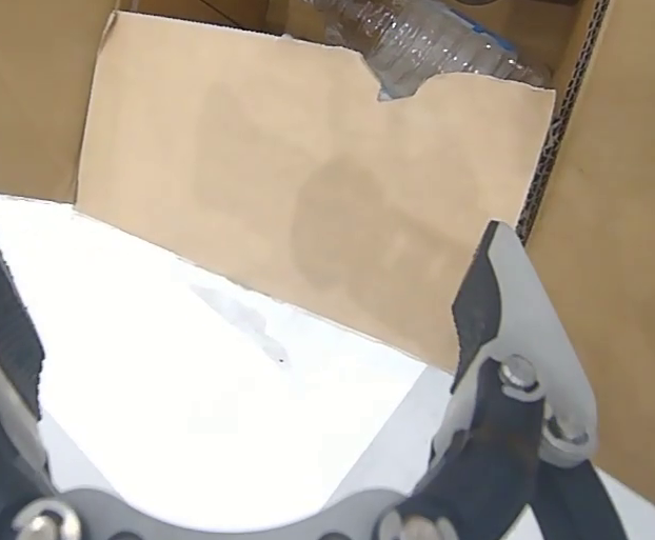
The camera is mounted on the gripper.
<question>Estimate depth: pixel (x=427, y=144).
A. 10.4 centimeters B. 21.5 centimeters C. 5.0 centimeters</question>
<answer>B</answer>
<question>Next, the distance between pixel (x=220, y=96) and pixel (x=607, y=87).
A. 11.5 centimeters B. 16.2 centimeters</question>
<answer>B</answer>
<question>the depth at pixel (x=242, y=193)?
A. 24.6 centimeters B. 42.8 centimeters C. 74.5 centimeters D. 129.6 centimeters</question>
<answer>A</answer>
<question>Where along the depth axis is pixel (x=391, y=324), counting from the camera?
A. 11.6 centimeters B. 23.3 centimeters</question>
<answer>B</answer>
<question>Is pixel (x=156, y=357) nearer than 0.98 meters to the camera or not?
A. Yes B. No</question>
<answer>A</answer>
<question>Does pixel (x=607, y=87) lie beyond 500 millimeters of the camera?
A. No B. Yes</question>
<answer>A</answer>
